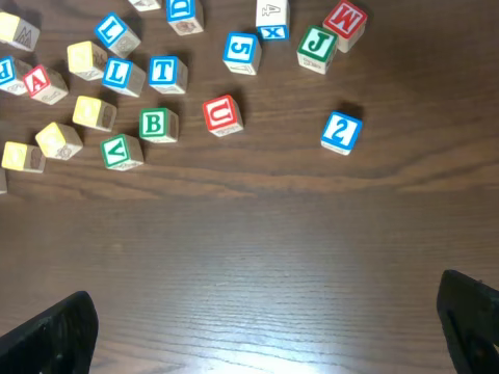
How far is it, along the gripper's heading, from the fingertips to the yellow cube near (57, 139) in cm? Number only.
28.2
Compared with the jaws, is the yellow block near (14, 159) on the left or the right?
left
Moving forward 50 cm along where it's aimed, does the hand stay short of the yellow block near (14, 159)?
nope
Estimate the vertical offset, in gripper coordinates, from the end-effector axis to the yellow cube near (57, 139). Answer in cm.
down by 3.6
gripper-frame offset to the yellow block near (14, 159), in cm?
left by 27.4; down by 5.9; forward by 28.2
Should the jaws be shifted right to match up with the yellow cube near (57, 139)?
nope
